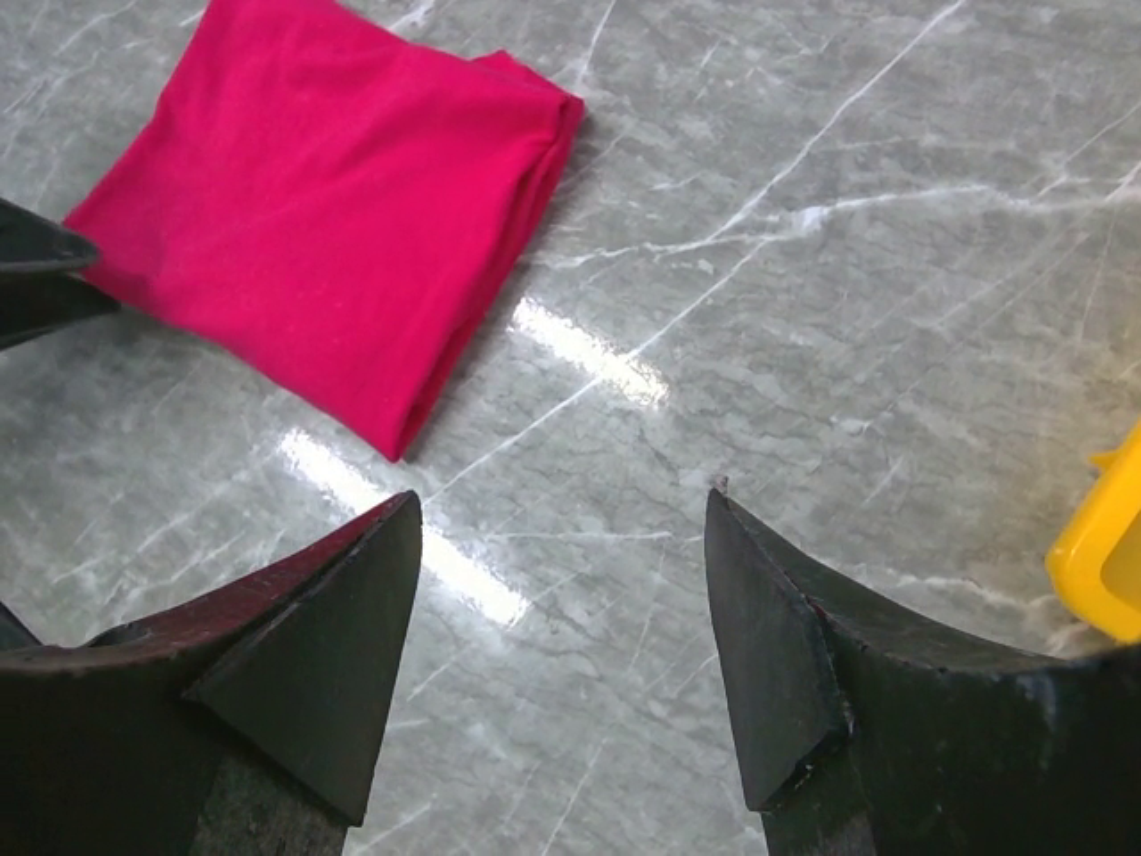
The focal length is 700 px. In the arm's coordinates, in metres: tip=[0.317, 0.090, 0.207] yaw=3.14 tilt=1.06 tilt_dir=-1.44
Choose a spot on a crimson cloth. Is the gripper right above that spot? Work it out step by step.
Crimson cloth: pixel (327, 200)
Going straight down, the gripper lands at: (673, 531)
Gap right in the picture: about -0.182 m
Gap up in the picture: about 0.180 m
Picture right, in the arm's axes = (cos(yaw), sin(yaw)) = (cos(3.14), sin(3.14)) = (-1.000, 0.002)
Picture up, in the arm's axes = (-sin(yaw), cos(yaw)) = (-0.002, -1.000)
Move = gap right * picture right + gap up * picture up = -0.182 * (-1.000, 0.002) + 0.180 * (-0.002, -1.000) = (0.182, -0.180) m
New position = tip + move = (0.317, 0.090) + (0.182, -0.180) = (0.499, -0.090) m
Distance to move = sqrt(0.182^2 + (-0.180)^2) = 0.256 m
Lined up (within 0.02 m)? 0.256 >= 0.02, so no
